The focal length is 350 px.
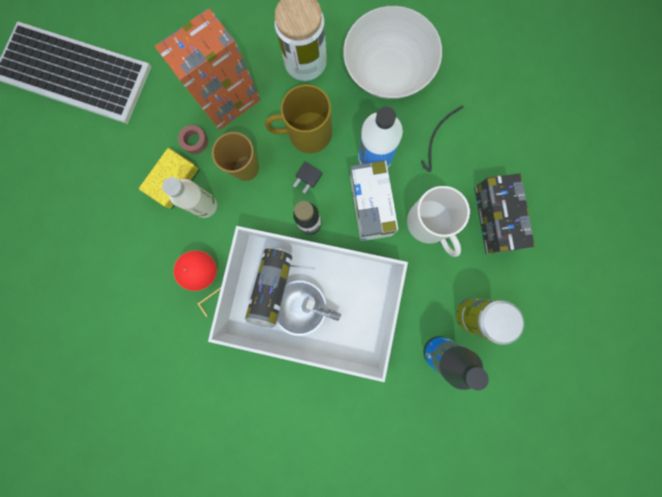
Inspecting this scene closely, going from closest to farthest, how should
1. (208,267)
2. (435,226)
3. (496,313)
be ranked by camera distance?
1. (496,313)
2. (208,267)
3. (435,226)

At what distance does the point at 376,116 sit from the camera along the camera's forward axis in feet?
1.69

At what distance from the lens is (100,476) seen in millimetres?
634

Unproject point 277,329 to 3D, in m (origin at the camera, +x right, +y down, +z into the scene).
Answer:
(-0.100, 0.152, 0.649)

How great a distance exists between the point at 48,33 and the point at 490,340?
1.03 meters

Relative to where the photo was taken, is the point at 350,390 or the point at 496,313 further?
the point at 350,390

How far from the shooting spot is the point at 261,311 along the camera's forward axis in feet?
1.85

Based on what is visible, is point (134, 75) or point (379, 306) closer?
point (379, 306)

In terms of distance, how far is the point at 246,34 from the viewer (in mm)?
716

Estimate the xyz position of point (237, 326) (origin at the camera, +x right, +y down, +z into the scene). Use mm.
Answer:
(-176, 148, 652)

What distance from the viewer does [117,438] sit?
640 mm

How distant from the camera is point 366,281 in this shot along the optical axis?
0.65 meters

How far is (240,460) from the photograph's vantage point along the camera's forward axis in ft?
2.07

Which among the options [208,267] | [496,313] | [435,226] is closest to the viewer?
[496,313]

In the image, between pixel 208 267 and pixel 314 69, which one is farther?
pixel 314 69

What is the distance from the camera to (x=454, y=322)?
0.64m

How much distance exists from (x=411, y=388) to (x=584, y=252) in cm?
41.3

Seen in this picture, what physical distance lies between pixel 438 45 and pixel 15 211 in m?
0.89

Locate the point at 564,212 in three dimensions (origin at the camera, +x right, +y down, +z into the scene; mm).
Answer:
(445, -69, 658)

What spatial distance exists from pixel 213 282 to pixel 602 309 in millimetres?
728

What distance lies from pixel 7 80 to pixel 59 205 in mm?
283

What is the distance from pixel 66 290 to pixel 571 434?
97.8 cm

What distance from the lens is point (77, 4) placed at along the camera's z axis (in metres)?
0.73
